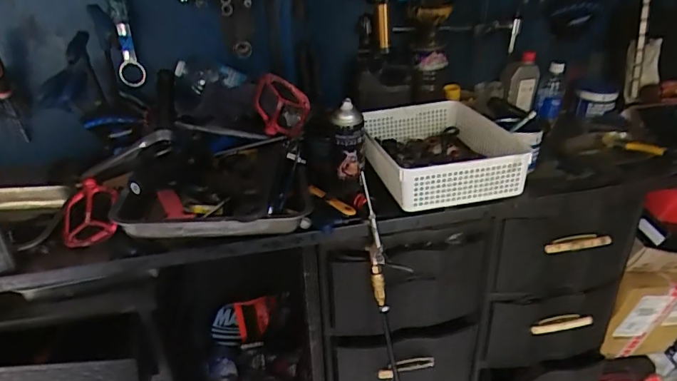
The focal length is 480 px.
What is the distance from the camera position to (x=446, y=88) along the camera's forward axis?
1.080m

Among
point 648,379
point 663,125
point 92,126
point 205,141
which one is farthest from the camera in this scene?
point 648,379

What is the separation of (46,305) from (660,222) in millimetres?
1277

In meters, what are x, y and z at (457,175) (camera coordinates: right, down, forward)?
(0.195, -0.025, 0.791)

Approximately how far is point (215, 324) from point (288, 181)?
28.77 inches

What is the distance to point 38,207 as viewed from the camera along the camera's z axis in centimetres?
89.5

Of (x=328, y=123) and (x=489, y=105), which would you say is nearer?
(x=328, y=123)

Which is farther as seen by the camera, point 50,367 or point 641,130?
point 641,130

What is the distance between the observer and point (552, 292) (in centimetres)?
101.7

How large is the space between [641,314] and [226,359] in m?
1.105

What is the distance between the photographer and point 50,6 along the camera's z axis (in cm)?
95.9

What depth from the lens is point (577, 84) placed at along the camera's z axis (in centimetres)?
118.8

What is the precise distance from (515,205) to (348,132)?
1.084 feet

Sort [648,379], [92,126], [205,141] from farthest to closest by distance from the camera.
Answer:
[648,379], [92,126], [205,141]

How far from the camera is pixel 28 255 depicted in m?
0.782

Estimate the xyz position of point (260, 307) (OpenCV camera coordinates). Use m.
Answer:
(-0.233, 0.350, 1.433)

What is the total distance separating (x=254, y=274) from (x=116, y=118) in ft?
1.749

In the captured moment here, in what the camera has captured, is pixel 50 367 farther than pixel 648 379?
No

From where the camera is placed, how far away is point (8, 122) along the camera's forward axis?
3.309 feet

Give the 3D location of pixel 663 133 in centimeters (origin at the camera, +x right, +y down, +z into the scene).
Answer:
(77.2, -13.6, 114.1)

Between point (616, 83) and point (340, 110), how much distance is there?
0.804 metres

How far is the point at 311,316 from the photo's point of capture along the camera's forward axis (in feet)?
3.083

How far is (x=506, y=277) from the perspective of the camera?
98.3 cm
